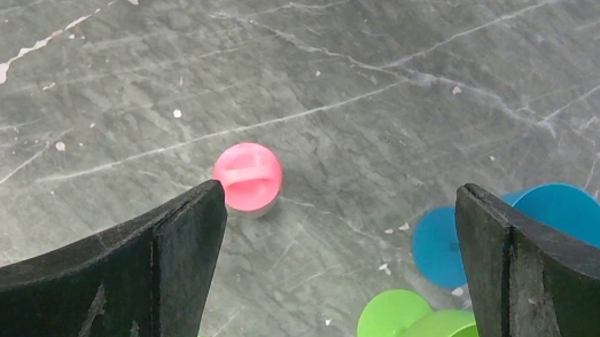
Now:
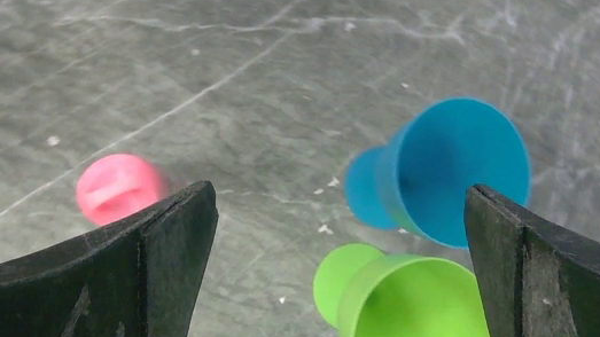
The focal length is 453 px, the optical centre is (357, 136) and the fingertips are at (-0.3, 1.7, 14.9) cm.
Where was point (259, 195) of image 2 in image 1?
[336, 217]
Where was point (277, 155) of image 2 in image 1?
[361, 186]
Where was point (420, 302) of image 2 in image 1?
out of view
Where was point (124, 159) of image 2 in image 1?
[260, 150]
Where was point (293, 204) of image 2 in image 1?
[363, 235]
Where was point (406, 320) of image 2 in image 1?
out of view
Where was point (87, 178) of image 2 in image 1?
[227, 156]
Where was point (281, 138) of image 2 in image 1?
[370, 172]
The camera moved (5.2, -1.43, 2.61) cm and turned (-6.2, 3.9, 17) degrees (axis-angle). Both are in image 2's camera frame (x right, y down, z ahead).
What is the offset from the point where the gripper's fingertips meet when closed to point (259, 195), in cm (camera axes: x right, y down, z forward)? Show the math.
In image 1: (336, 217)
Lens distortion: small
With the camera's turn undone = (336, 217) rotated by (6.2, -3.9, -17) degrees = (323, 175)
Parallax in x = 323 - 259 = 64 px
Pixels from centre = 323 - 357 = -34 px
Depth = (focal length · move right - pixels from centre · move ahead) / parallax = (453 · 5.2 - (-34) · 2.61) / 64 = (2355.6 - (-88.74)) / 64 = 2444.34 / 64 = 38.2 cm
Right of the camera = (x - centre x) · depth / focal length = (259 - 357) · 38.2 / 453 = -8.3 cm
Down from the camera = (y - centre y) · depth / focal length = (195 - 136) · 38.2 / 453 = 5.0 cm
From the fingertips = (right, down, depth) - fingertips = (-8.3, 5.0, 38.2) - (-0.3, 1.7, 14.9) = (-8.0, 3.3, 23.3) cm
Would the fingertips close on that exact spot? no
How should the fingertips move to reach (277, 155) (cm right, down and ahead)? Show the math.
In image 1: (361, 186)
Lens distortion: small
With the camera's turn undone = (361, 186) rotated by (6.2, -3.9, -17) degrees = (338, 139)
Parallax in x = 338 - 277 = 61 px
Pixels from centre = 338 - 357 = -19 px
Depth = (focal length · move right - pixels from centre · move ahead) / parallax = (453 · 5.2 - (-19) · 2.61) / 61 = (2355.6 - (-49.59)) / 61 = 2405.19 / 61 = 39.4 cm
Right of the camera = (x - centre x) · depth / focal length = (277 - 357) · 39.4 / 453 = -7.0 cm
Down from the camera = (y - centre y) · depth / focal length = (155 - 136) · 39.4 / 453 = 1.7 cm
From the fingertips = (right, down, depth) - fingertips = (-7.0, 1.7, 39.4) - (-0.3, 1.7, 14.9) = (-6.7, 0.0, 24.5) cm
Would the fingertips close on that exact spot? no
